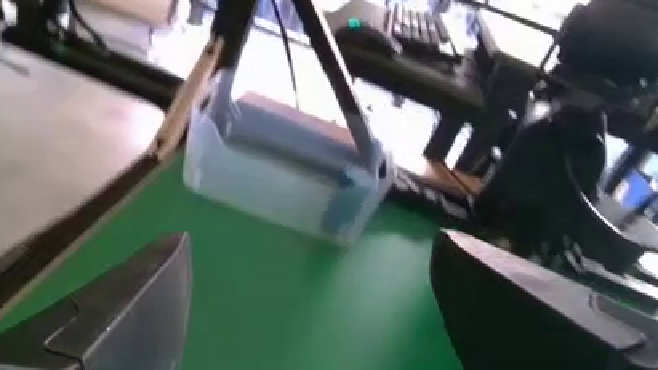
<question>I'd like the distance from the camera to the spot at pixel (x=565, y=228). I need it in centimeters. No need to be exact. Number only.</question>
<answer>56</answer>
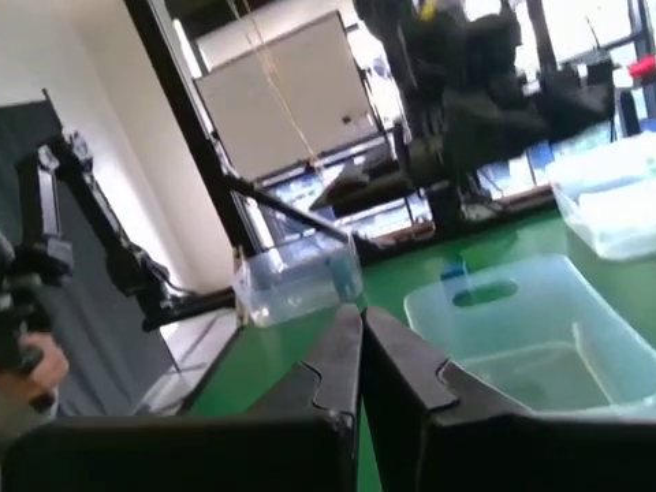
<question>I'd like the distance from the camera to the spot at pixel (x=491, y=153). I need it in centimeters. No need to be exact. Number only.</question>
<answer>33</answer>
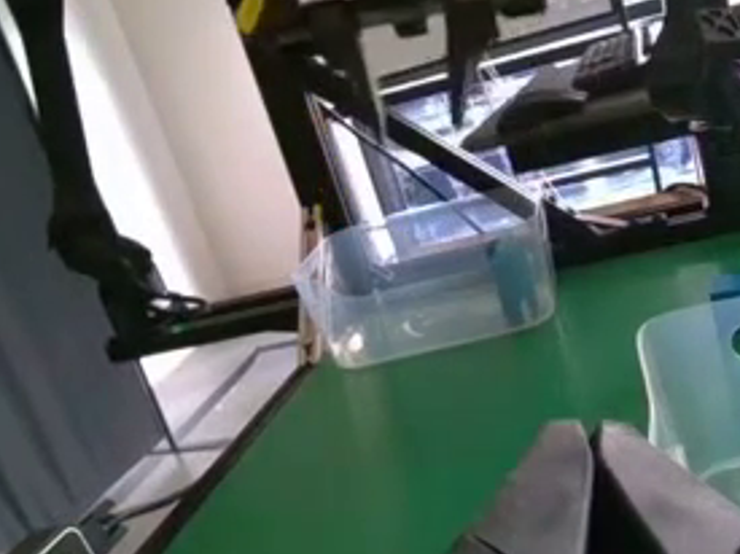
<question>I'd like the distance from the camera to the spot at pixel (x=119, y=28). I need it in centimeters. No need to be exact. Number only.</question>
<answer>349</answer>
